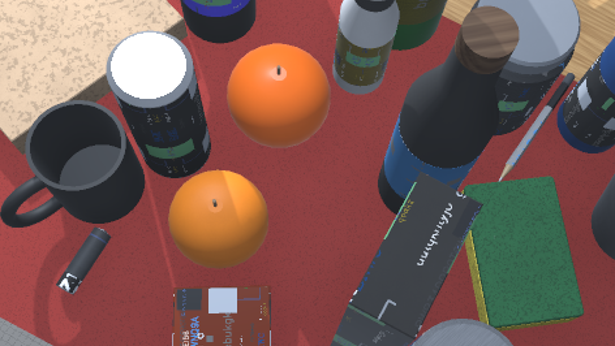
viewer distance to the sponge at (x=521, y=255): 0.560 metres
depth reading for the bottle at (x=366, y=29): 0.546 metres
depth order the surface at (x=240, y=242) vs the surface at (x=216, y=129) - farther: the surface at (x=216, y=129)
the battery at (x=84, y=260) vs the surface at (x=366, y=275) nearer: the surface at (x=366, y=275)
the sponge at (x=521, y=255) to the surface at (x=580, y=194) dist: 0.090 metres
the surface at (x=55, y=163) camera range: 0.582 metres
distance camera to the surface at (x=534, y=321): 0.543 metres
